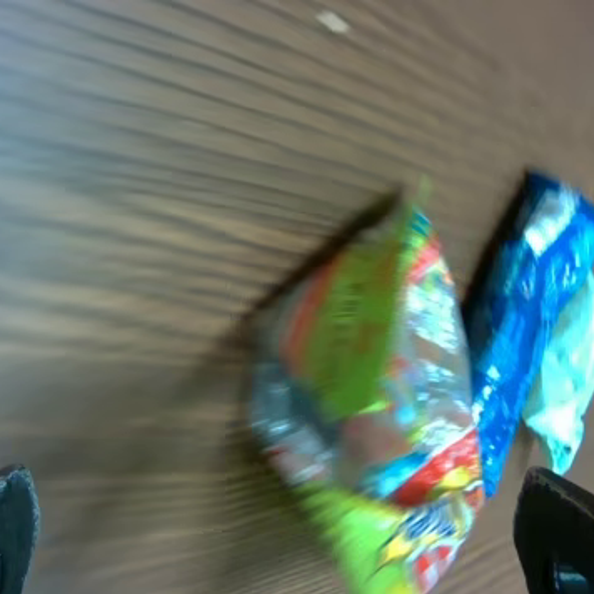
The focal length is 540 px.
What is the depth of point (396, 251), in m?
0.196
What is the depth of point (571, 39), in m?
0.364
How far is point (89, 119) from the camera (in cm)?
15.7
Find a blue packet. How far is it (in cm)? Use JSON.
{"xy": [551, 249], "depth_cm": 29.4}
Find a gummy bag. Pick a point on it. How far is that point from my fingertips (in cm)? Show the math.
Where the fingertips would meet: at (272, 496), depth ~ 9.5 cm
Gummy bag: at (362, 394), depth ~ 17.6 cm
Forward = object depth - fingertip depth = 17.6 - 9.5 = 8.1 cm
Right of the fingertips ~ 2.9 cm
Down from the fingertips ~ -0.3 cm
Straight-line distance = sqrt(forward**2 + right**2 + down**2) = sqrt(8.1**2 + 2.9**2 + (-0.3)**2) = 8.6 cm
